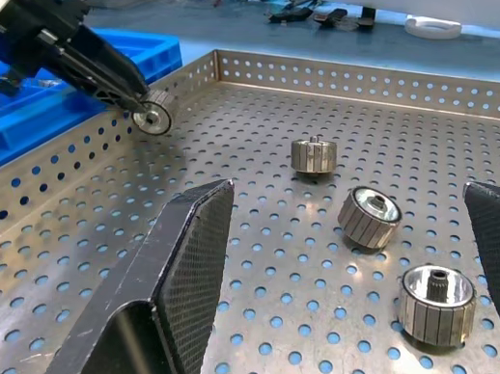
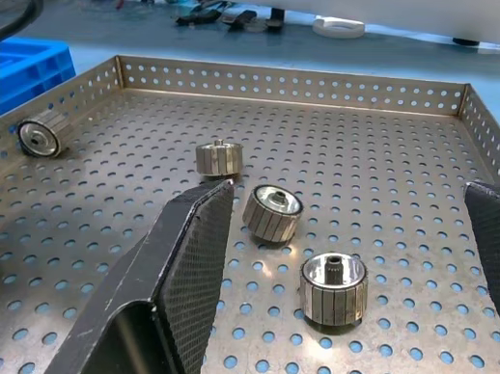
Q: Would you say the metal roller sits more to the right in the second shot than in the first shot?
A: no
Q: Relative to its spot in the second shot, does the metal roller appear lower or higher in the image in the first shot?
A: lower
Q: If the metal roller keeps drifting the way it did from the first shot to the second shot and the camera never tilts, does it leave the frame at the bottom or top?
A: top
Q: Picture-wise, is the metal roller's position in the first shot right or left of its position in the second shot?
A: right
